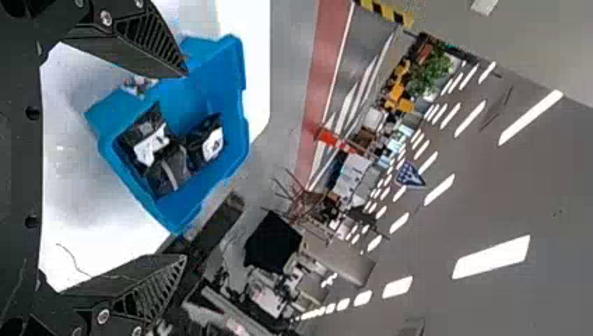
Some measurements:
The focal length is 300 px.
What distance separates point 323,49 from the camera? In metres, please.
approximately 3.478 metres
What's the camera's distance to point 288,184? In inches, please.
approximately 213.7 inches
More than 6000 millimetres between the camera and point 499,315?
no
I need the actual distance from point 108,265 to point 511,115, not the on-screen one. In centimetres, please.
approximately 590.5 centimetres
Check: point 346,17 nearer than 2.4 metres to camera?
no
